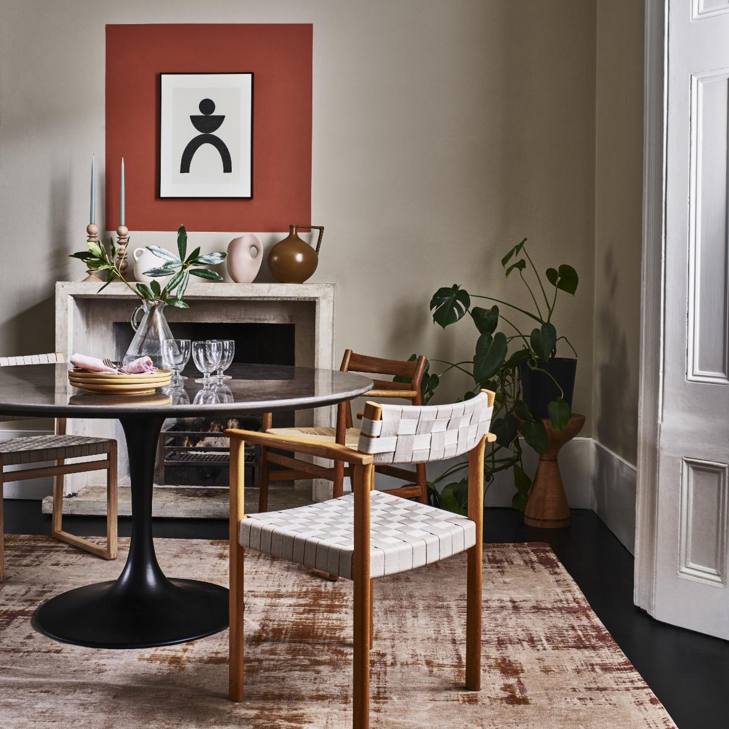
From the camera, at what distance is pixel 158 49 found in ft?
13.3

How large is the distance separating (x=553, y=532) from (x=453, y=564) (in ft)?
2.47

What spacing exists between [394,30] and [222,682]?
10.6 ft

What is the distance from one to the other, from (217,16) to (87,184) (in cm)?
110

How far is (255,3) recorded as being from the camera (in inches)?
159

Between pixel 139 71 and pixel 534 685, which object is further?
pixel 139 71

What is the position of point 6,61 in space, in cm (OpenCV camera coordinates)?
(-186, -157, 408)

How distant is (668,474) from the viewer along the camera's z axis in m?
2.58

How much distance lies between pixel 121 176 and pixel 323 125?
3.46 ft

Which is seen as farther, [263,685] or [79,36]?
[79,36]

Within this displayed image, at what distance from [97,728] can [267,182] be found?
2872mm

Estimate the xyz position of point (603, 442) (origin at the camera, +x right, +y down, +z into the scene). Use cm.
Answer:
(118, 39, 389)

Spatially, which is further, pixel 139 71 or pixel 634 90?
pixel 139 71

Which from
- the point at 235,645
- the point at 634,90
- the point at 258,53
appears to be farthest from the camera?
the point at 258,53

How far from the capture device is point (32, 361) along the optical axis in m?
3.25

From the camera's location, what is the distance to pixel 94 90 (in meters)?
4.08

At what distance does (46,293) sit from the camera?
4129mm

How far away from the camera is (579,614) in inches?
100

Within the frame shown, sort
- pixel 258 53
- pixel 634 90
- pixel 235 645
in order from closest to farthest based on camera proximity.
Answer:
pixel 235 645
pixel 634 90
pixel 258 53

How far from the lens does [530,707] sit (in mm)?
1935

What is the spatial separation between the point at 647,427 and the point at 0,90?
3590 millimetres

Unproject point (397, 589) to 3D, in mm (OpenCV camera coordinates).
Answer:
(117, 791, 2760)

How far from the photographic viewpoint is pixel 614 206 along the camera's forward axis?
12.1 ft
